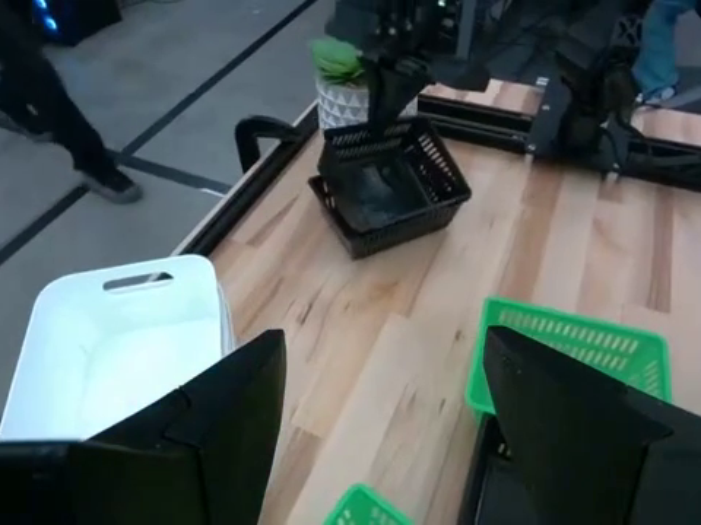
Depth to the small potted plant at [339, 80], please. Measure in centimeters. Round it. About 58cm
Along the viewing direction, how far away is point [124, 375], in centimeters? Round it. About 42cm
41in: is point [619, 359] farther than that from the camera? No
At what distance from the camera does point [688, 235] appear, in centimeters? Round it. About 56cm
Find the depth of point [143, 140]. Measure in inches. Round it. About 90in
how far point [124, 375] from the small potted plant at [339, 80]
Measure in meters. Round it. About 0.41m
